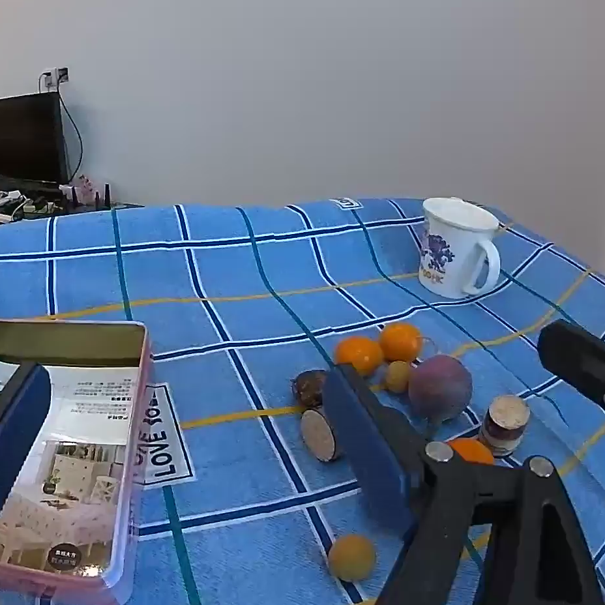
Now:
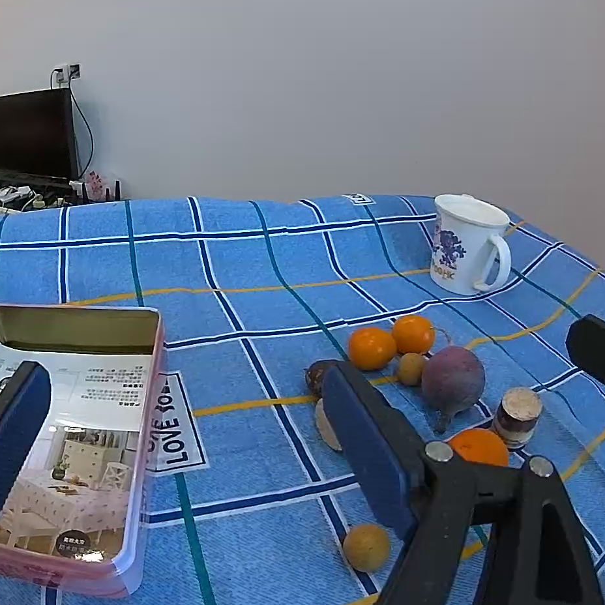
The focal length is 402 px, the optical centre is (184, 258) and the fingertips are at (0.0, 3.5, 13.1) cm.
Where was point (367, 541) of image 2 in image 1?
[352, 551]
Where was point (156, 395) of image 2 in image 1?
[144, 408]
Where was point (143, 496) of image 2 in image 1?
[130, 510]
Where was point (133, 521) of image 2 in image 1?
[122, 534]
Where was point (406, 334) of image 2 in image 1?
[393, 342]
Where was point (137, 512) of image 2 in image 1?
[125, 525]
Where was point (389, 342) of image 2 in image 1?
[376, 351]
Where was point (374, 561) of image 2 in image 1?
[360, 571]
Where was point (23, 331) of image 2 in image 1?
[12, 345]
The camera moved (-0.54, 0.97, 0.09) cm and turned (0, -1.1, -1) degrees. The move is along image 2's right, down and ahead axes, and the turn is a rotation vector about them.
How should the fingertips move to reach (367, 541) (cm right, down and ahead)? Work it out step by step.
In image 1: (352, 551)
Lens distortion: too large to triangulate
Estimated depth ≈ 14.6 cm
Right of the camera ≈ 9.0 cm
Down from the camera ≈ 14.0 cm
Offset = (right, down, depth) − fingertips = (9.0, 14.0, 14.6) − (0.0, 3.5, 13.1) = (9.0, 10.5, 1.5) cm
Between the fingers? no
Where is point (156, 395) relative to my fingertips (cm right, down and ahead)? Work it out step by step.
In image 1: (144, 408)
Lens distortion: too large to triangulate
Estimated depth ≈ 24.4 cm
Right of the camera ≈ -1.7 cm
Down from the camera ≈ 8.7 cm
Offset = (right, down, depth) − fingertips = (-1.7, 8.7, 24.4) − (0.0, 3.5, 13.1) = (-1.7, 5.2, 11.3) cm
Between the fingers? no
